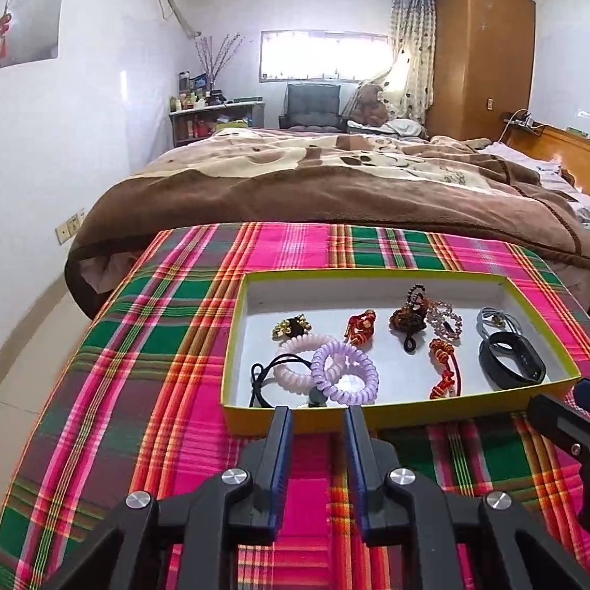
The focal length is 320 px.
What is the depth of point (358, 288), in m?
0.304
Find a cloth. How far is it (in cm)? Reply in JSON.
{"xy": [131, 418], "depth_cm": 19.8}
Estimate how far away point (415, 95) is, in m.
2.137
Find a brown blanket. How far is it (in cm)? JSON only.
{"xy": [237, 175], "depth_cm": 78.1}
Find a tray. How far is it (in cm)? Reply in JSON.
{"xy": [329, 296], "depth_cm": 30.5}
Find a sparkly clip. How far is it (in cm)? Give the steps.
Location: (292, 327)
Edge pixels: (272, 333), (307, 322)
Size in the image = √((307 − 272)² + (333 − 322)²) = 37 px
Actual size ≈ 3.2 cm
Depth = focal length × actual size ÷ size in the image = 320 × 3.2 ÷ 37 = 27.7 cm
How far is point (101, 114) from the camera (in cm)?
116.6
